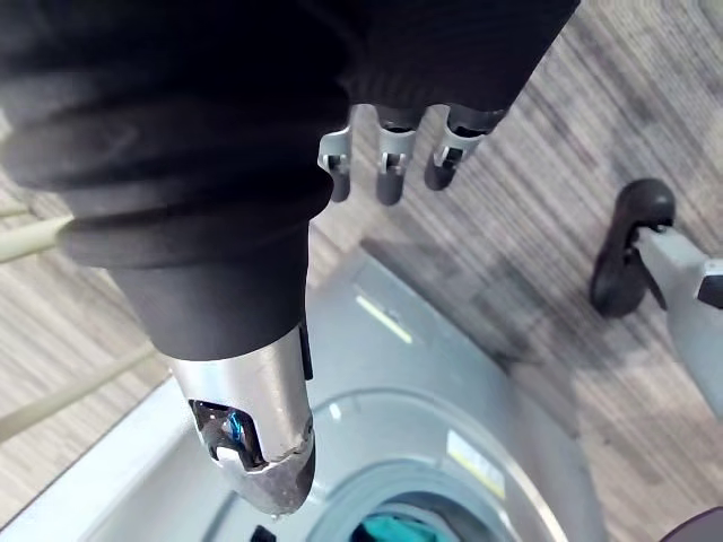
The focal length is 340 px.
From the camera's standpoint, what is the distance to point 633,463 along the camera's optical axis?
609mm

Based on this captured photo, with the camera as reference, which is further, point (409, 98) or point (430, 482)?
point (430, 482)

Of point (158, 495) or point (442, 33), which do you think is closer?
point (442, 33)

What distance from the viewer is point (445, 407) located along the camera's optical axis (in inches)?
15.53

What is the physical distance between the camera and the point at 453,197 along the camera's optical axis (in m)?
0.493

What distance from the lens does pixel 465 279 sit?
1.774 ft

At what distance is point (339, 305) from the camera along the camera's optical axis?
39.7cm

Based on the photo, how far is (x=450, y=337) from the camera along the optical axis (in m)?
0.524

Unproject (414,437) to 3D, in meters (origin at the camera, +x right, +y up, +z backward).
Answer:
(0.059, -0.153, -0.337)

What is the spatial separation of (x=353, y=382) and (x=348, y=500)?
10.2 centimetres

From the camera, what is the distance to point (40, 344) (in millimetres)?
990

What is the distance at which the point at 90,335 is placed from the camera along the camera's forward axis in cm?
88.5

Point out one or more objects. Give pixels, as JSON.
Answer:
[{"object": "grey washing machine", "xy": [452, 374]}]

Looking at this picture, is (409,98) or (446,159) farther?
(446,159)

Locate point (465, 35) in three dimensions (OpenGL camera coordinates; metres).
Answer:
(0.024, 0.053, -0.073)

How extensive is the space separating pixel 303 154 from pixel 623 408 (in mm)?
726

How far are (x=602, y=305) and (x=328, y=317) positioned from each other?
41.5 cm

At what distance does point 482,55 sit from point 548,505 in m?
0.492
